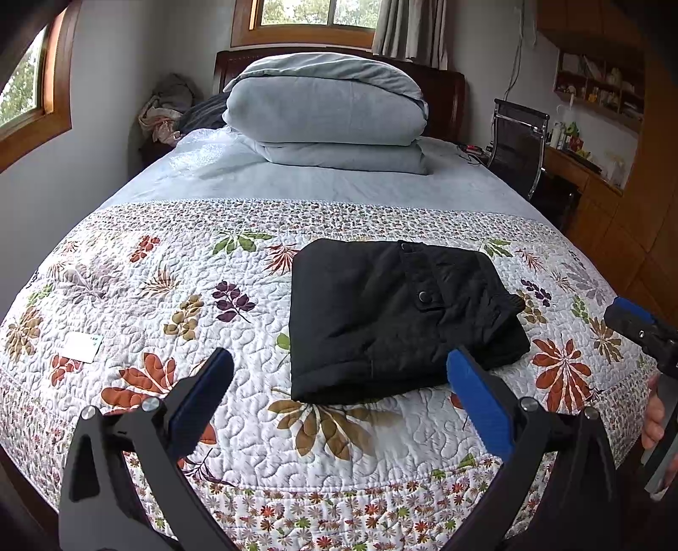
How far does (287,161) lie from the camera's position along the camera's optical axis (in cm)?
87.5

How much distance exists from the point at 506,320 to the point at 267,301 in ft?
1.222

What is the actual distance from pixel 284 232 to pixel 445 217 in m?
0.474

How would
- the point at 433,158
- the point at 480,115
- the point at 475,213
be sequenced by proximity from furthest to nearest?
the point at 480,115
the point at 433,158
the point at 475,213

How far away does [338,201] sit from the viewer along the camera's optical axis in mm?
731

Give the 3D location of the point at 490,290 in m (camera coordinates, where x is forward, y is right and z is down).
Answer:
(0.361, 0.230, 0.020)

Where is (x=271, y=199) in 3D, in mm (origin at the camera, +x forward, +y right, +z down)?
(700, -200, -222)

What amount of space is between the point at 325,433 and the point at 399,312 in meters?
0.178

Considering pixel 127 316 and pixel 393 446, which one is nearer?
pixel 393 446

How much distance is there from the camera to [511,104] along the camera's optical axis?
1.017m

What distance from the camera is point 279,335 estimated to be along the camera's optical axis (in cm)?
37.0

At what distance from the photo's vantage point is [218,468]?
0.207 metres

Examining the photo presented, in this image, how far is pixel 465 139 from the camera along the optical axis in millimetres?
1790

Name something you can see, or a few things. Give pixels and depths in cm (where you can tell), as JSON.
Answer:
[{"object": "small white card", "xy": [83, 346]}, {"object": "floral quilt", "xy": [170, 297], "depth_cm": 40.3}, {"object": "folded grey duvet", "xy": [326, 115], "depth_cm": 75.8}]

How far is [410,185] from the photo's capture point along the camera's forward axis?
0.894 m

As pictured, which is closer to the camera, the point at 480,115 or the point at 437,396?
the point at 437,396

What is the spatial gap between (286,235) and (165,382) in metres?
0.396

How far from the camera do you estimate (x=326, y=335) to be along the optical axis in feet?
0.971
